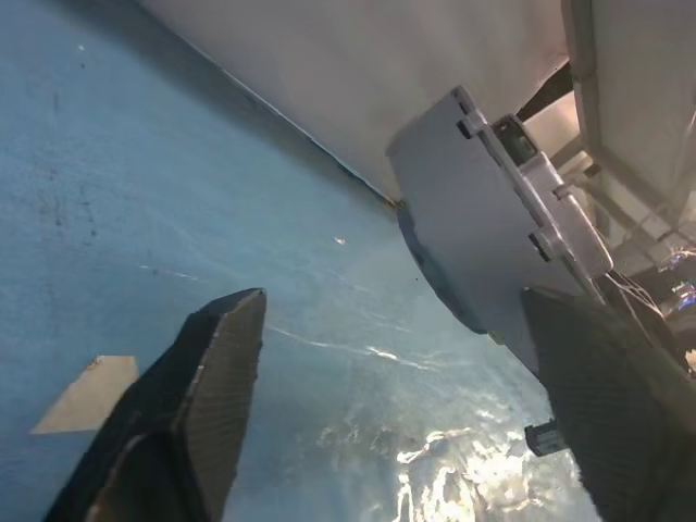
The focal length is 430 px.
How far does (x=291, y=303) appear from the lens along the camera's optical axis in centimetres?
25.6

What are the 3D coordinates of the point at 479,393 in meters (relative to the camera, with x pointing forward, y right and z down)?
(0.432, 0.130, 0.131)

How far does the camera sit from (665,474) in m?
0.061

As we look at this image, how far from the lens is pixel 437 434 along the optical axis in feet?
0.950

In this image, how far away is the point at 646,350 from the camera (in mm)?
69

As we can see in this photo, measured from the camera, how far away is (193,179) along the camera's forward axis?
266mm

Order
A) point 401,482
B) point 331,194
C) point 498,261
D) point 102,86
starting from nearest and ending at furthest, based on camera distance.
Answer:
point 498,261 < point 401,482 < point 102,86 < point 331,194

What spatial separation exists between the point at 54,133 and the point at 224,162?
0.143 meters

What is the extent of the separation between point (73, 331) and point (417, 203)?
0.371ft

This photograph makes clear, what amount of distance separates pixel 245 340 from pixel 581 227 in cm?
9.7

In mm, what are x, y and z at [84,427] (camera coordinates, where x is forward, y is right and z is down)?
(114, -72, 44)

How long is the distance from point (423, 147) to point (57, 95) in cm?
19.9

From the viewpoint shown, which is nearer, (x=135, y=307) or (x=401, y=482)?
(x=135, y=307)

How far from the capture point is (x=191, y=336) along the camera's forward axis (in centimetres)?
7.4

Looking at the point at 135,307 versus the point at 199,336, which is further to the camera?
the point at 135,307

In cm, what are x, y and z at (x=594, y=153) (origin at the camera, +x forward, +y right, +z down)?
(84.1, 48.4, -22.1)

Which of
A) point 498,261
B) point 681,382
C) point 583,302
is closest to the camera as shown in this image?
point 681,382

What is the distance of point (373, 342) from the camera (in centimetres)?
31.1

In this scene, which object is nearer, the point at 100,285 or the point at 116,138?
the point at 100,285

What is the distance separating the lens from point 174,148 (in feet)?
0.904

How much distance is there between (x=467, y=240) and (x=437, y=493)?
181mm

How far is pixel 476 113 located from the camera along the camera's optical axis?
0.114 meters

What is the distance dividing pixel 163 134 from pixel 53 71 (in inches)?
2.63
